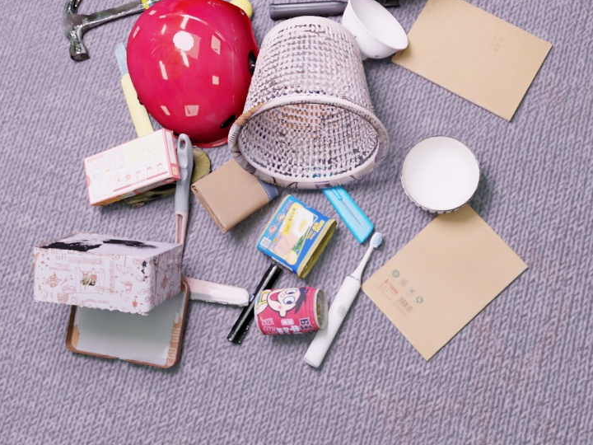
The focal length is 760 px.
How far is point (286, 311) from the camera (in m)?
1.067
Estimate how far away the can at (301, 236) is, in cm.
114.0
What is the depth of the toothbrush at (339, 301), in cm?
112.8
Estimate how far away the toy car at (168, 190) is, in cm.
118.7
